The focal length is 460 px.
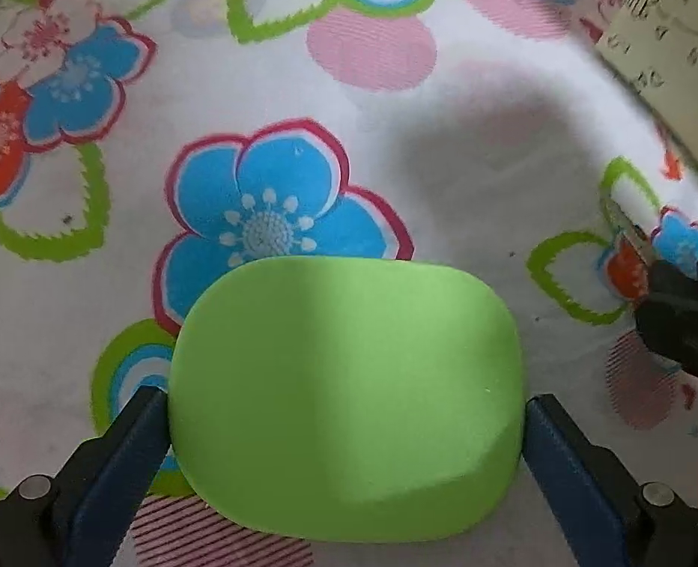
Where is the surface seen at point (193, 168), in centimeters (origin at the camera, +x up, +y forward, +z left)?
(4.2, 15.8, 5.7)

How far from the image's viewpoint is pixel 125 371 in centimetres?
13.8

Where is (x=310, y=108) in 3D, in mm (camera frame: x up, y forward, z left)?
(66, 166, 15)

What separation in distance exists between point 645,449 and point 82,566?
17.3 centimetres

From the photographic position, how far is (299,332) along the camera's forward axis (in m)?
0.112

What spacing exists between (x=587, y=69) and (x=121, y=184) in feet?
0.690

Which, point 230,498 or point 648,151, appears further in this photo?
point 648,151

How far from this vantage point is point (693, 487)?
0.428ft

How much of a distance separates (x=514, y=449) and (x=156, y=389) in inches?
3.60

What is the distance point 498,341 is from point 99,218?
0.466ft

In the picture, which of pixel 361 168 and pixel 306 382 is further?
pixel 361 168

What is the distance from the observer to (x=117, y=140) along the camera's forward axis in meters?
0.161

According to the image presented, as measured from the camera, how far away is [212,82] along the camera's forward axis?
16.9 centimetres

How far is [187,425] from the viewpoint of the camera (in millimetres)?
105

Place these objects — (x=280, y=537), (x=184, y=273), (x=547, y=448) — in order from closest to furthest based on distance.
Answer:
(x=547, y=448), (x=280, y=537), (x=184, y=273)

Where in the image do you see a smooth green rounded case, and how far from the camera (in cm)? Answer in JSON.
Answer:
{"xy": [345, 397], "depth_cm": 10.7}

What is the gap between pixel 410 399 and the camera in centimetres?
10.7

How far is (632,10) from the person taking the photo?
0.146m
